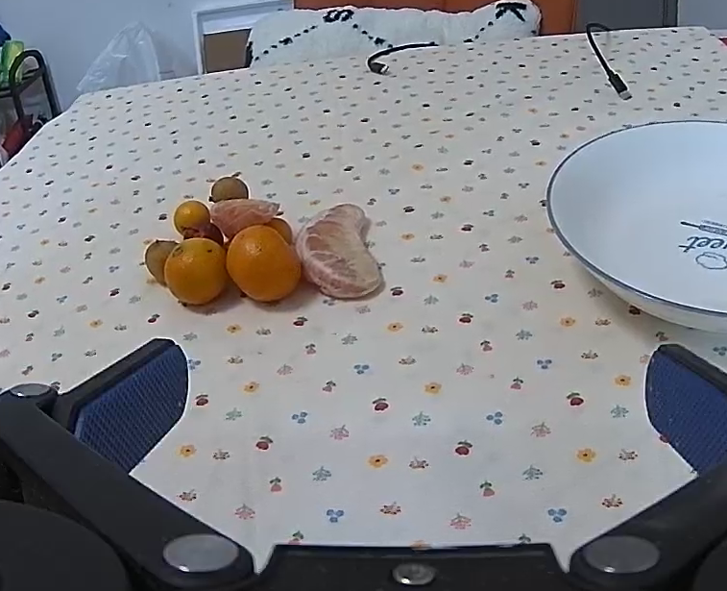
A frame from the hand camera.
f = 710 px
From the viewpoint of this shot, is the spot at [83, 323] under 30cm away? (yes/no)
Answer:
no
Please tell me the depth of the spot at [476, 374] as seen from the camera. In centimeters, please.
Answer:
I'd estimate 34.2cm.
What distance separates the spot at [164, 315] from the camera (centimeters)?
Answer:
That's 40.9cm.
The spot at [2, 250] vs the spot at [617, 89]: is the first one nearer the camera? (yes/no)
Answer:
yes
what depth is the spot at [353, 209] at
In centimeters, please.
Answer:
Its depth is about 45.6cm.
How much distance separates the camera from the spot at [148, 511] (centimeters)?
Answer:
6.7cm, roughly.
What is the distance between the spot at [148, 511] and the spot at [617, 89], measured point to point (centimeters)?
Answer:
Somewhere around 58.9cm.
